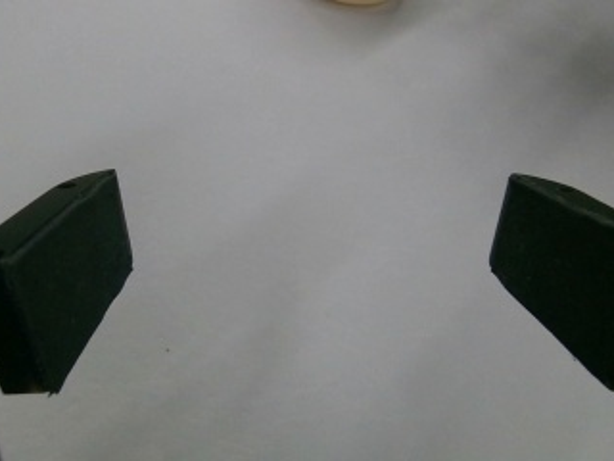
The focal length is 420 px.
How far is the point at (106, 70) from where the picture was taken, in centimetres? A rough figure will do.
21 cm.
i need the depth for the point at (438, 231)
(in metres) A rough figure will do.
0.22 m.
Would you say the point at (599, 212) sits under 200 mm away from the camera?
Yep.
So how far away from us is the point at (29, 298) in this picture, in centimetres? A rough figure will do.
6 cm.
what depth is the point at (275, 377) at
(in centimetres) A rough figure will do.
16 cm.
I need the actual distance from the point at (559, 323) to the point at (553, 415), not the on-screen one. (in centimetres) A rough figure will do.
14 cm.
